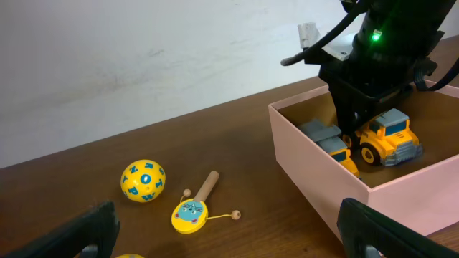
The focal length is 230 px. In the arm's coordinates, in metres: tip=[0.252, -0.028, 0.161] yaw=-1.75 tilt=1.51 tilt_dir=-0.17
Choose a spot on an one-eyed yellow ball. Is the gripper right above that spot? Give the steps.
One-eyed yellow ball: pixel (144, 175)
Going straight down, the gripper lands: below the image
Gap right in the image ~ -0.149 m
Gap up in the image ~ 0.189 m
Image right, in the arm's axes = (cos(yaw), sin(yaw)) = (cos(-1.75), sin(-1.75)) = (-0.178, -0.984)
Image up, in the arm's axes = (-sin(yaw), cos(yaw)) = (0.984, -0.178)
Move = gap right * image right + gap up * image up = -0.149 * (-0.178, -0.984) + 0.189 * (0.984, -0.178) = (0.212, 0.113) m
New position = tip + move = (0.252, -0.028) + (0.212, 0.113) = (0.464, 0.085) m
Length of the move = sqrt(0.212**2 + 0.113**2) = 0.240 m
Lined up (within 0.02 m)? 0.240 >= 0.02, so no
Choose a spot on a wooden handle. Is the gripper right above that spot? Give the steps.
Wooden handle: pixel (212, 178)
Going straight down, the gripper lands: below the image
Gap right in the image ~ -0.061 m
Gap up in the image ~ 0.206 m
Image right, in the arm's axes = (cos(yaw), sin(yaw)) = (cos(-1.75), sin(-1.75)) = (-0.178, -0.984)
Image up, in the arm's axes = (-sin(yaw), cos(yaw)) = (0.984, -0.178)
Move = gap right * image right + gap up * image up = -0.061 * (-0.178, -0.984) + 0.206 * (0.984, -0.178) = (0.214, 0.023) m
New position = tip + move = (0.252, -0.028) + (0.214, 0.023) = (0.466, -0.005) m
Length of the move = sqrt(0.214**2 + 0.023**2) = 0.215 m
Lined up (within 0.02 m)? 0.215 >= 0.02, so no
